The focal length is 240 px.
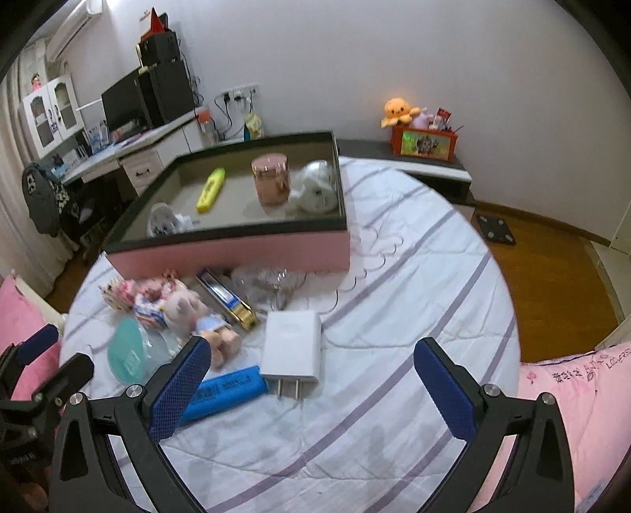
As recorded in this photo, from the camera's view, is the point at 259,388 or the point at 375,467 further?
the point at 259,388

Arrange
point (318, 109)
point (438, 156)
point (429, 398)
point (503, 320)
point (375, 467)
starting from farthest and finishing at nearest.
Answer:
point (318, 109), point (438, 156), point (503, 320), point (429, 398), point (375, 467)

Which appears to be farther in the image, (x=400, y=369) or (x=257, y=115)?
(x=257, y=115)

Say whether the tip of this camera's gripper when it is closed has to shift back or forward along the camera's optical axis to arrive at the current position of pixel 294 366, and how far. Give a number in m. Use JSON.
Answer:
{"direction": "forward", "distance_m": 0.021}

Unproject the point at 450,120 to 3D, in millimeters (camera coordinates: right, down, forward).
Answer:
(773, -826, 991)

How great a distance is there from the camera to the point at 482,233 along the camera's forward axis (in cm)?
118.1

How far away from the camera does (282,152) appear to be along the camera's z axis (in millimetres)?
351

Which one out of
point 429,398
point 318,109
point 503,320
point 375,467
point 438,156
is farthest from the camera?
point 318,109

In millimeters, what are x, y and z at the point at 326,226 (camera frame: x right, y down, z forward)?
(12, -34, 186)

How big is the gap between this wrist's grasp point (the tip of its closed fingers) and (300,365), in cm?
3.3

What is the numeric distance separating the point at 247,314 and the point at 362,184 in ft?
0.753

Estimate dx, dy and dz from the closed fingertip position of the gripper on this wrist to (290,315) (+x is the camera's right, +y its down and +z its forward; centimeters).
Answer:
(-1.6, -0.4, 4.5)

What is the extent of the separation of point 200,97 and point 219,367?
158.6 cm

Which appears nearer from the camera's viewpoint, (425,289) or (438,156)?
(425,289)

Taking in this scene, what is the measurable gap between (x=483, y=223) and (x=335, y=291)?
1513mm

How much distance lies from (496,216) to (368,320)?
5.491 ft

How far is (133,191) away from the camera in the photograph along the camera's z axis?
5.724 ft

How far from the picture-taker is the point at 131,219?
256 mm

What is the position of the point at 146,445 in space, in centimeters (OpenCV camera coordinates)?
(-4.2, 4.5, 3.9)

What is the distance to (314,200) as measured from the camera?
25.7 cm

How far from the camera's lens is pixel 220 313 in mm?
198

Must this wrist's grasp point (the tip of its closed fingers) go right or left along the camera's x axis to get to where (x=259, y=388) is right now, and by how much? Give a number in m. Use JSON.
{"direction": "left", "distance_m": 0.036}

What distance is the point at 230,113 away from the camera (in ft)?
3.844

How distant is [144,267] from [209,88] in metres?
1.427

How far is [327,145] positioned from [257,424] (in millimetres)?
364

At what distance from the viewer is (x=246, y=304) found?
0.188 meters

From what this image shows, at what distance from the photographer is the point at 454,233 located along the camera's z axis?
0.777 feet
